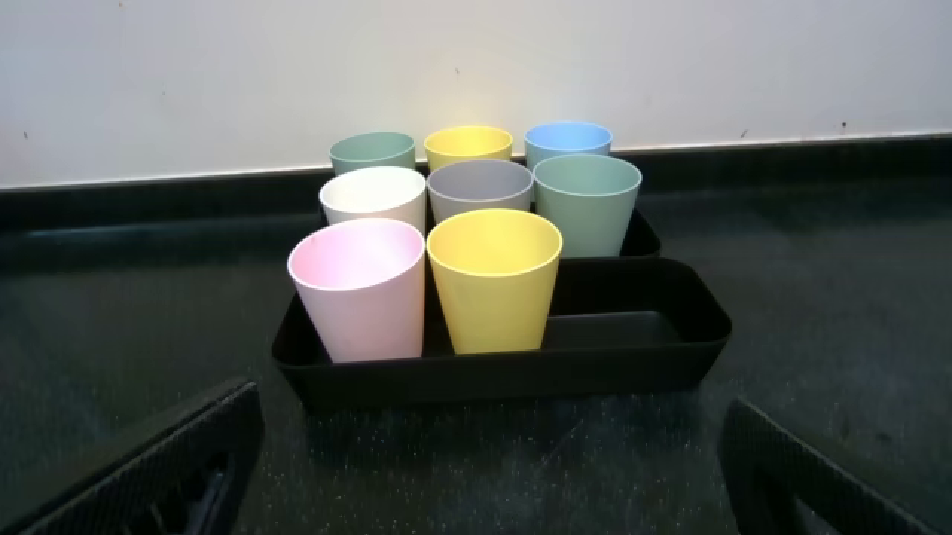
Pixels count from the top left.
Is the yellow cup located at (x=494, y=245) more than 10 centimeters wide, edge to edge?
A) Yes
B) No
B

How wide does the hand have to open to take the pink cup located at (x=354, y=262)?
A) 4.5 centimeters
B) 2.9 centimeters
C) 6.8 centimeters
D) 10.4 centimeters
C

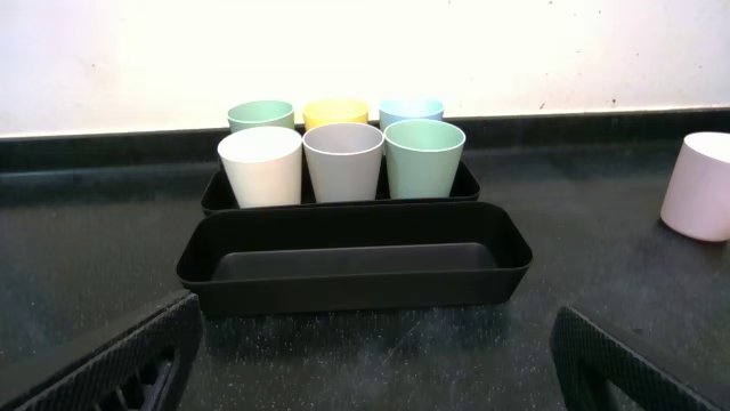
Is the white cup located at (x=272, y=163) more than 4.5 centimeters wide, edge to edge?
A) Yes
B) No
A

